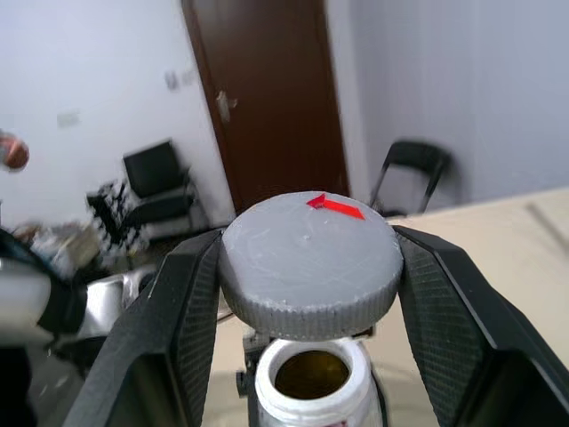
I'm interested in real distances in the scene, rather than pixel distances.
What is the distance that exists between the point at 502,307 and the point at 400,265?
0.090 ft

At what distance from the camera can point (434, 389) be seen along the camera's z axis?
0.239 feet

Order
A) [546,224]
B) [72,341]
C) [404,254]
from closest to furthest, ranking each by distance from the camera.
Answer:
[404,254] < [72,341] < [546,224]

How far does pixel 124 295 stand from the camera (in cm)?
33.6

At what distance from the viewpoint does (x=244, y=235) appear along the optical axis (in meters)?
0.10

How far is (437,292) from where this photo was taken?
0.07 metres

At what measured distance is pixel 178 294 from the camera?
67mm

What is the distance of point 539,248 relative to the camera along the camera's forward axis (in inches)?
20.70

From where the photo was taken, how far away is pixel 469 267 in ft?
0.24

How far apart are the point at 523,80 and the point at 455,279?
1.07 m

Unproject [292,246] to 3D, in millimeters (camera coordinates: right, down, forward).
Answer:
(4, 9, 94)

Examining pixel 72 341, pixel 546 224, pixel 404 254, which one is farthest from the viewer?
pixel 546 224

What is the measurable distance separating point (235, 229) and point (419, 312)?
5.3 centimetres

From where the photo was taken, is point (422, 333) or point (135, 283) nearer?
point (422, 333)

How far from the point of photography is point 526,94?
2.885 ft

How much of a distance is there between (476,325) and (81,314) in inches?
13.76

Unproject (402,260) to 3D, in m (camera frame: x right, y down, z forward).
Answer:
(0.032, 0.012, 0.091)

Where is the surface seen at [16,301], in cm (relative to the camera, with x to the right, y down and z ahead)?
(-22.0, 7.5, 29.1)

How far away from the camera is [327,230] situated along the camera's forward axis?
0.10m

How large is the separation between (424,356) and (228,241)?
5.6 cm

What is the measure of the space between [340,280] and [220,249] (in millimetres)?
33

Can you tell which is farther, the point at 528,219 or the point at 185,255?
the point at 528,219
